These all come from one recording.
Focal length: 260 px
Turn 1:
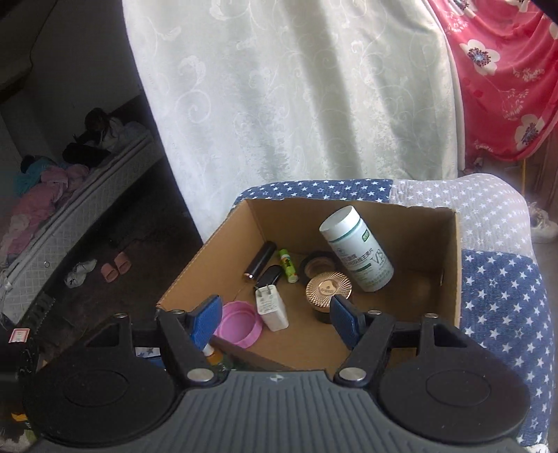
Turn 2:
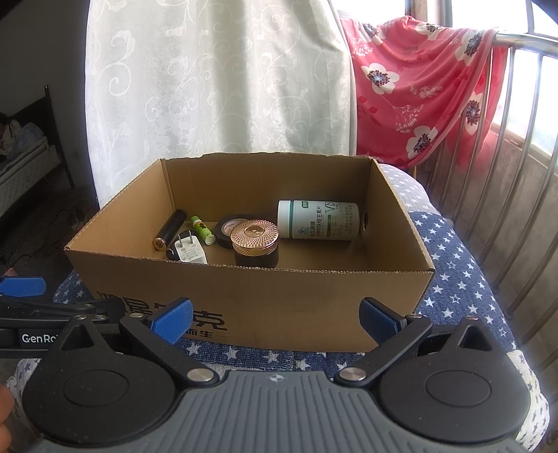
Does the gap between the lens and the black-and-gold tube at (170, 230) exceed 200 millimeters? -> yes
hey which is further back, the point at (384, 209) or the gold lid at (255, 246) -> the gold lid at (255, 246)
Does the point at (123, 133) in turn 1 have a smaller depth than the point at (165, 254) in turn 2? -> no
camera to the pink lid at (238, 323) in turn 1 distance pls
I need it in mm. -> ~352 millimeters
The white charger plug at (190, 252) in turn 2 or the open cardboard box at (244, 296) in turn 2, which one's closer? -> the open cardboard box
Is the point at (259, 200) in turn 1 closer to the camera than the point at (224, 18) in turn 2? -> yes
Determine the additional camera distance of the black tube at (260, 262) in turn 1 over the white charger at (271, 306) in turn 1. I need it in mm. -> ~108 millimeters
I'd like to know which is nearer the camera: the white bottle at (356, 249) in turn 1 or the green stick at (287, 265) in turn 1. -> the white bottle
